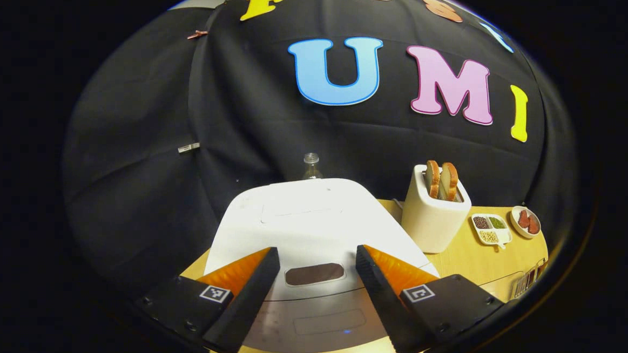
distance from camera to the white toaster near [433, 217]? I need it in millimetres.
About 274 mm.
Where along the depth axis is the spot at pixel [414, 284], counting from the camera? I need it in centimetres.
7.2 cm.
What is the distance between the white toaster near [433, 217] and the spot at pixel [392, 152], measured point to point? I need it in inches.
I get 12.7 in.
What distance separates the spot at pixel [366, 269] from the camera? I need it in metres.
I'd say 0.114 m.
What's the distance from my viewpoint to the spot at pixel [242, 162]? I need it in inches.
I'd estimate 27.9 in.
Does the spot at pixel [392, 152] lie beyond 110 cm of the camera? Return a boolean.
false
